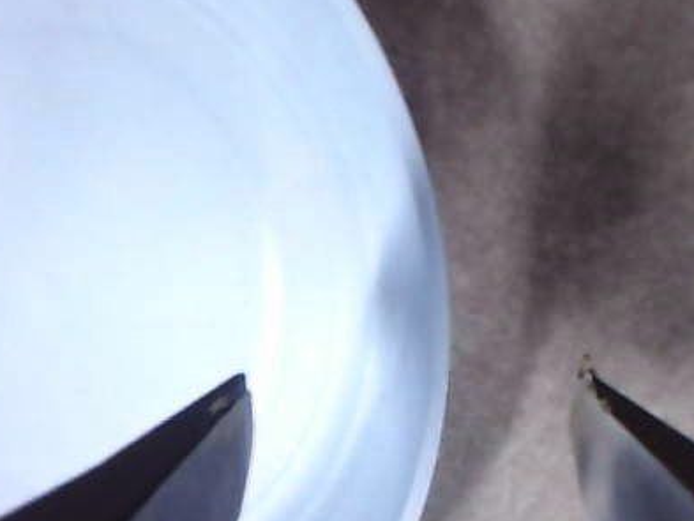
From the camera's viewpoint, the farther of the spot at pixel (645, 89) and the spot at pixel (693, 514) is the spot at pixel (645, 89).
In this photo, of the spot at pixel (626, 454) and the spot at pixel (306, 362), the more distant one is the spot at pixel (306, 362).
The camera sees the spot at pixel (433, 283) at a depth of 0.134 m.
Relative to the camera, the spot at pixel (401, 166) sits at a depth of 0.134 m.
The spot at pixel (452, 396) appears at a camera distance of 0.154 m.
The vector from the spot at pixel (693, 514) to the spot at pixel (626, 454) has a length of 0.018 m.
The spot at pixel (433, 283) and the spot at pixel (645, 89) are 0.049 m apart.
